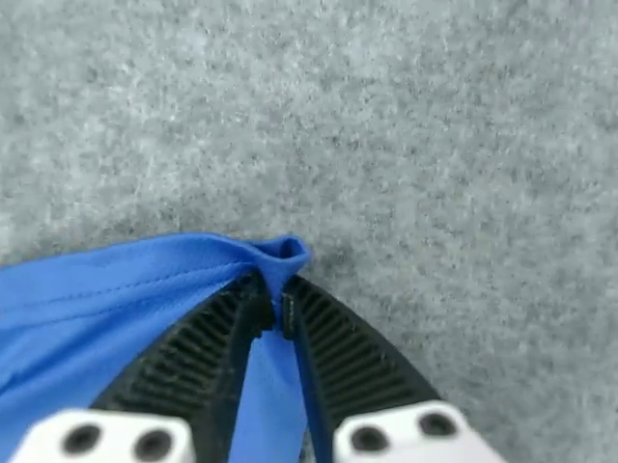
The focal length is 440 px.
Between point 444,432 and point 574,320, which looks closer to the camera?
point 444,432

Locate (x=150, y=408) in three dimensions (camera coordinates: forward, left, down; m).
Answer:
(0.081, 0.028, 0.034)

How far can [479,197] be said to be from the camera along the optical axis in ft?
0.47

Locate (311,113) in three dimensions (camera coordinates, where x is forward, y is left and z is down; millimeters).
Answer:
(137, -3, -35)

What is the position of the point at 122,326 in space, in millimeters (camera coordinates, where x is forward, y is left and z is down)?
(132, 54, 30)

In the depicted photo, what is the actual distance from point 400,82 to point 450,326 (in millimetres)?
81

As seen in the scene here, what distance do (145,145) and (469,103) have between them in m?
0.10

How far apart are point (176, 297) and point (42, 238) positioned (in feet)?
0.14

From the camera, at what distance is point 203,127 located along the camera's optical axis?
0.13m

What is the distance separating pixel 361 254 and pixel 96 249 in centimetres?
8.2

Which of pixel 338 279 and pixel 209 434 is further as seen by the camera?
pixel 338 279

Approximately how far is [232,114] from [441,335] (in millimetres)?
98

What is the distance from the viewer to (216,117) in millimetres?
134

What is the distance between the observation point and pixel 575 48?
14.2 centimetres

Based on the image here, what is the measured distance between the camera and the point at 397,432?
75 millimetres

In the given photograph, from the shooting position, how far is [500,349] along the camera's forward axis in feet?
0.49

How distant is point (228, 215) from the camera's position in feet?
0.45

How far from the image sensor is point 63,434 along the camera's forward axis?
0.07 metres

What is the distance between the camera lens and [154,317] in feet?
0.43

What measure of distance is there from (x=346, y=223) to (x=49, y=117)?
94mm
